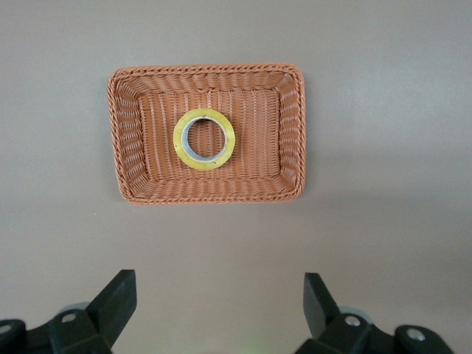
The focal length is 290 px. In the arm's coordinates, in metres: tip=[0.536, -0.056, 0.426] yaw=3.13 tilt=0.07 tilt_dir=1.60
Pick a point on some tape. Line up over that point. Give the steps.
Tape: pixel (195, 161)
Where the gripper would land: (232, 178)
Error right in the picture ≈ -0.066 m
Error up in the picture ≈ 0.039 m
Picture right, in the arm's axes = (cos(yaw), sin(yaw)) = (cos(3.13), sin(3.13)) = (-1.000, 0.012)
Picture up, in the arm's axes = (-sin(yaw), cos(yaw)) = (-0.012, -1.000)
Move = error right × picture right + error up × picture up = -0.066 × (-1.000, 0.012) + 0.039 × (-0.012, -1.000) = (0.066, -0.040) m
Target = tip + move = (0.536, -0.056) + (0.066, -0.040) = (0.602, -0.096) m
Length of the move = √(0.066² + (-0.040)²) = 0.077 m
Lined up to begin with (within 0.02 m)? 0.077 ≥ 0.02, so no
